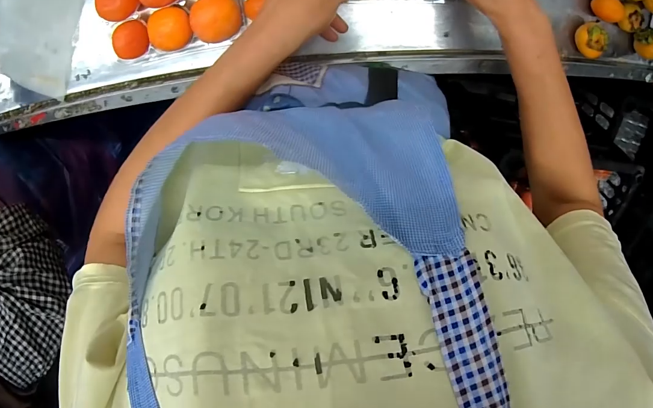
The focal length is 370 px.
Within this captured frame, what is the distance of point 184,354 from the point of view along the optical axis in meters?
0.141

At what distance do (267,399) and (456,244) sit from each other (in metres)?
0.106

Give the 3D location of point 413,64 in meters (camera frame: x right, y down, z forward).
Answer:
(0.096, -0.153, 0.379)

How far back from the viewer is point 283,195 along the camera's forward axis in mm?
193

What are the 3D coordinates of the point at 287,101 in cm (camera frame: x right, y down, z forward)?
(-3.2, -8.5, 29.9)

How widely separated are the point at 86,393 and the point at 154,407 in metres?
0.053

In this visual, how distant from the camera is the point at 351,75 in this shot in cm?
32.2

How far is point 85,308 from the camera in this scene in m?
0.209

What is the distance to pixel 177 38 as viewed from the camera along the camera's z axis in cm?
33.4

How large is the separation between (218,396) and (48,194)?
496mm

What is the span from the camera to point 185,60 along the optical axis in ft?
1.244

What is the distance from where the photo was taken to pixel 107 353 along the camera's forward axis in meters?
0.163

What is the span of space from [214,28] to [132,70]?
0.133m

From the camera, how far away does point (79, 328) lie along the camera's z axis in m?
0.199

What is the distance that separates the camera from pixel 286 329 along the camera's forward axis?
148 mm

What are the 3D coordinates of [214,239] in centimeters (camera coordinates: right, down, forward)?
(-5.2, 1.7, 16.8)

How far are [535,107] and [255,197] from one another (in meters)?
0.257
